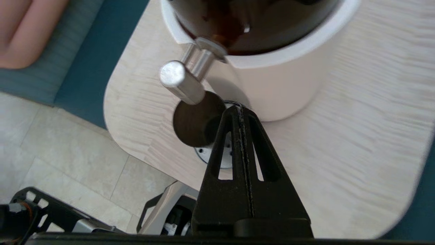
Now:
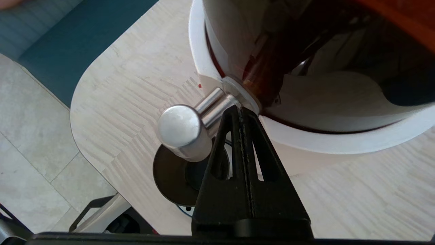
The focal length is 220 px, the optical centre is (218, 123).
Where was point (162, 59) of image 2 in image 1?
[162, 57]
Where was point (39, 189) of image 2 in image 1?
[102, 207]
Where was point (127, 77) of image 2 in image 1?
[140, 81]
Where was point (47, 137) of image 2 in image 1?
[95, 162]
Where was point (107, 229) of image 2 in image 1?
[166, 222]
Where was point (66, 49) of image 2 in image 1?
[86, 81]
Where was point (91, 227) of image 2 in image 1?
[152, 225]
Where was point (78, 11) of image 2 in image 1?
[85, 46]
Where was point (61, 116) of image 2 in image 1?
[99, 141]
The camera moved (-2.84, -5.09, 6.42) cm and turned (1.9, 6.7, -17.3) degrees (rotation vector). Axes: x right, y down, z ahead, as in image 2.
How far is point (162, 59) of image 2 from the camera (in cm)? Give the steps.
In image 1: (162, 57)
Lens distortion: small
Corrected for the turn = (162, 57) rotated by (-1.9, -6.7, 17.3) degrees = (157, 45)
Disparity in y = 45 − 59 = -14 px
Pixels from centre = 45 − 123 = -78 px
Depth = (focal length × move down − pixels from centre × move ahead) / disparity = (220 × (-5.09) − (-78) × 6.42) / (-14) = (-1119.8 − (-500.76)) / (-14) = -619.04 / (-14) = 44.2 cm
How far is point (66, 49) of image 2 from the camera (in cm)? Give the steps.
In image 1: (86, 81)
Lens distortion: small
Corrected for the turn = (86, 81) rotated by (-1.9, -6.7, 17.3) degrees = (69, 42)
Disparity in y = 42 − 49 = -7 px, too small to triangulate
Depth ≈ 85.7 cm
